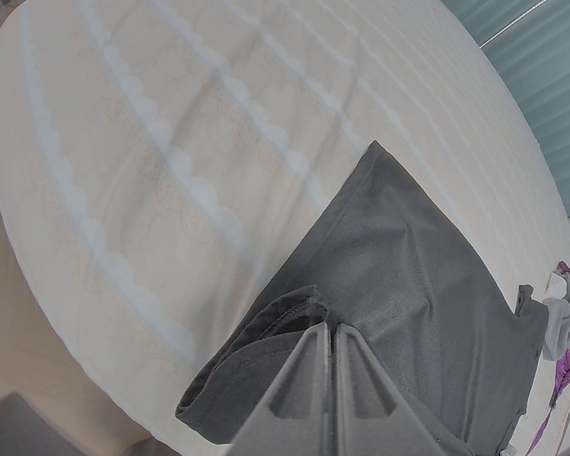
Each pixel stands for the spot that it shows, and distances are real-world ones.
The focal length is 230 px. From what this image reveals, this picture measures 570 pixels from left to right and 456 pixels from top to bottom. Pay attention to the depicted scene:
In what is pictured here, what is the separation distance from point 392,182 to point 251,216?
13.9cm

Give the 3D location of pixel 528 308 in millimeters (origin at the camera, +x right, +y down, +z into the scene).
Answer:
(429, 161, 257)

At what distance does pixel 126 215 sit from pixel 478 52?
122.5cm

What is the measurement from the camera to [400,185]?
0.208 m

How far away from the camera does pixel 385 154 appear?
208 mm

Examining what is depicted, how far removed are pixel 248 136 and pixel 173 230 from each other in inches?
3.64

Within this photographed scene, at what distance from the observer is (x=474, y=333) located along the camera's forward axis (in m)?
0.212

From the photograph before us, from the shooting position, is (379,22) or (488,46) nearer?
(379,22)

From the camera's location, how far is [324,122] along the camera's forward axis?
0.205 metres

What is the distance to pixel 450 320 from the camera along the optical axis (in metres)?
0.201

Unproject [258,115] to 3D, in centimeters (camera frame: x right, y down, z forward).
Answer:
(-2.6, -9.6, 18.6)

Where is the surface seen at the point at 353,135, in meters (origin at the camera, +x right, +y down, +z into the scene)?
(0.068, -0.094, 0.213)

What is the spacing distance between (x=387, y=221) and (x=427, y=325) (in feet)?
0.376

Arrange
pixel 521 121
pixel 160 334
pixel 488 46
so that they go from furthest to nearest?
1. pixel 488 46
2. pixel 521 121
3. pixel 160 334

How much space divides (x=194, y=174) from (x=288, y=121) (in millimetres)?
94

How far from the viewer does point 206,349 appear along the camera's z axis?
0.476 feet

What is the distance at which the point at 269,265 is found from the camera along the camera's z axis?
16.6 cm

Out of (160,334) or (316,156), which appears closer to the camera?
(160,334)

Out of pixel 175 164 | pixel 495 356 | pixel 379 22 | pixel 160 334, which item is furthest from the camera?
pixel 379 22

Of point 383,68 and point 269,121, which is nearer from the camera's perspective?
point 269,121

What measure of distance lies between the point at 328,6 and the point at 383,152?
0.924ft

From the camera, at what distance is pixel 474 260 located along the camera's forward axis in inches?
8.95

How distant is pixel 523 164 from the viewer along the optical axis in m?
0.426
